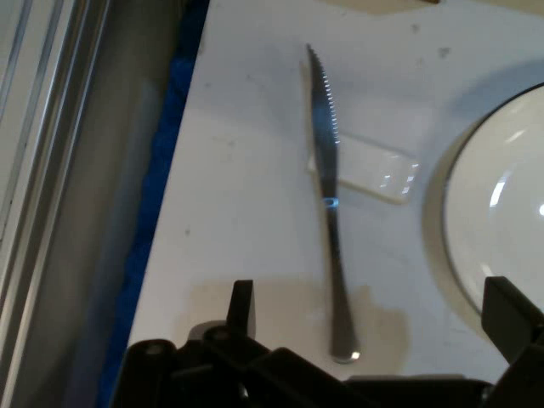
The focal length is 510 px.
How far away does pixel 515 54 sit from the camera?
1.171ft

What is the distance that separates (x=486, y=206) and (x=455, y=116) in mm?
67

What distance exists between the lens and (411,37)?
373 millimetres

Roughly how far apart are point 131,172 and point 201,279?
0.309 meters

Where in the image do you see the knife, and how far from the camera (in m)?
(330,195), 0.366 m

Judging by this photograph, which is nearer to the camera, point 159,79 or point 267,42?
point 267,42

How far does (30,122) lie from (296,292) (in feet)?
0.851

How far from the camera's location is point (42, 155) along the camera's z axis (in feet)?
1.412

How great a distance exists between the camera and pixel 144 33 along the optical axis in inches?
22.78

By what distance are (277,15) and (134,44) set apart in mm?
226

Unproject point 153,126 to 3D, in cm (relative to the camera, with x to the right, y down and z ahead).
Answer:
(-15.6, -10.1, 67.6)

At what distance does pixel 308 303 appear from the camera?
37.1 centimetres

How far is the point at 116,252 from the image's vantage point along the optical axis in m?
0.676

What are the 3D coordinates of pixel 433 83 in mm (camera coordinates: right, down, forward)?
(114, -85, 367)

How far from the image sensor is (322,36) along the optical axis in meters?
0.387

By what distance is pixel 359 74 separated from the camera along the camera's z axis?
379mm

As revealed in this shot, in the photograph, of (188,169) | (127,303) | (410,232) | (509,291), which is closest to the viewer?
(509,291)

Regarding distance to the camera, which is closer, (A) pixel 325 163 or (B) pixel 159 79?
(A) pixel 325 163
